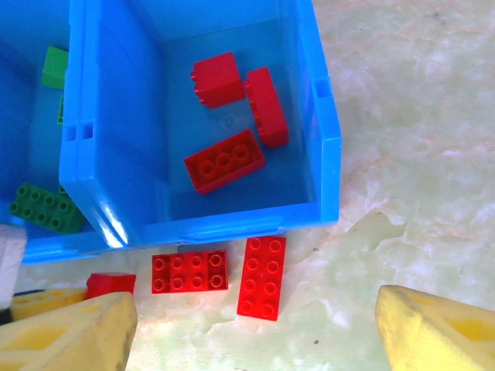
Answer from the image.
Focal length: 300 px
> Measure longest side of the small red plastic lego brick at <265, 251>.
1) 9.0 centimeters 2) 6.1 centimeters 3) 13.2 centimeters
2)
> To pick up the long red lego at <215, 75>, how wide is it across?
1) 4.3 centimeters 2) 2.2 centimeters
1)
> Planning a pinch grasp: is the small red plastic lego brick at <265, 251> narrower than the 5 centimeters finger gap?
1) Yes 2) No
1)
